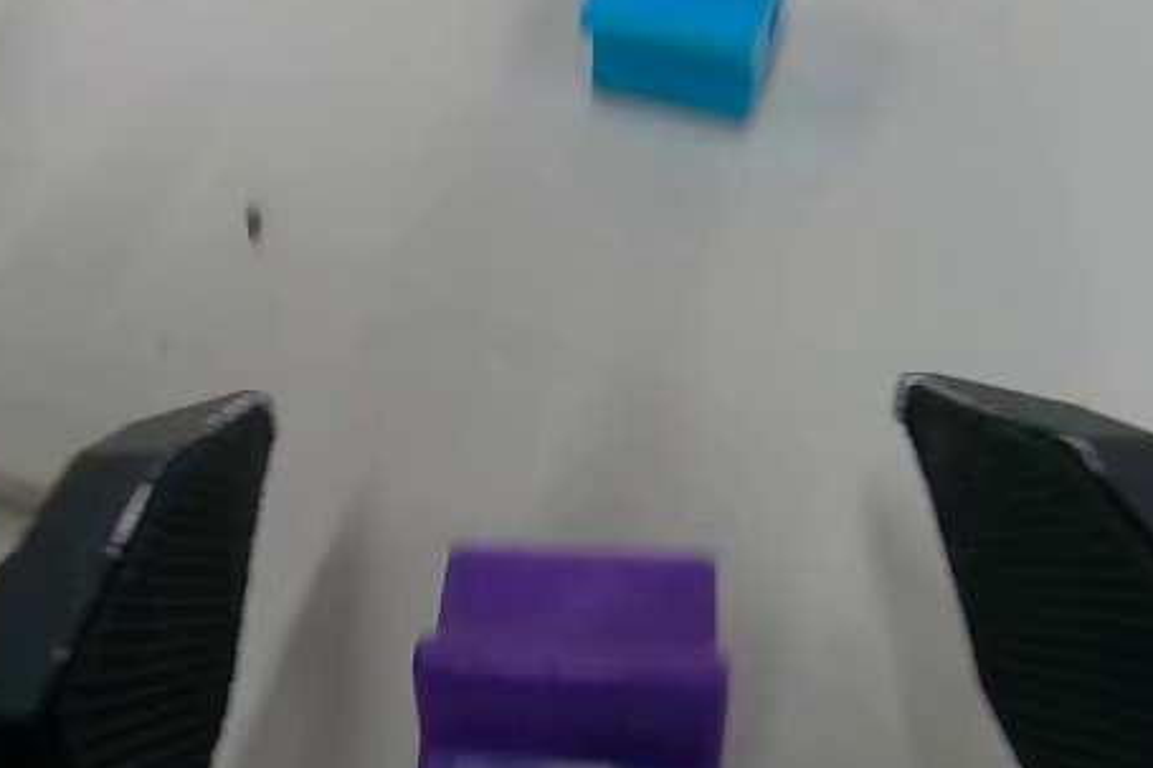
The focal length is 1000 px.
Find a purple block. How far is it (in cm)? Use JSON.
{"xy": [573, 667], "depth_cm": 9.0}
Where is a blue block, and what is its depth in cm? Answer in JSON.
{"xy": [685, 6], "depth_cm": 16.3}
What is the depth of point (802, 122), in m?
0.167
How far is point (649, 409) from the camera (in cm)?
13.5
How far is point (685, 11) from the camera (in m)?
0.162
